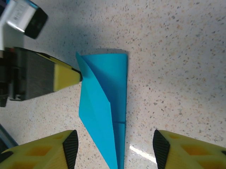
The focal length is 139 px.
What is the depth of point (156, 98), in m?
0.18
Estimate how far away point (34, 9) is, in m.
0.18
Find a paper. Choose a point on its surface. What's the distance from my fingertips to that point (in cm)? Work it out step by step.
Where the fingertips would meet: pixel (115, 136), depth ≈ 9.3 cm
Paper: pixel (106, 106), depth ≈ 19.0 cm
Ahead = object depth − fingertip depth = 19.0 − 9.3 = 9.7 cm
Right of the fingertips ≈ -1.1 cm
Down from the fingertips ≈ -0.7 cm
Straight-line distance = √(ahead² + right² + down²) = √(9.7² + (-1.1)² + (-0.7)²) = 9.8 cm
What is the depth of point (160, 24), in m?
0.18
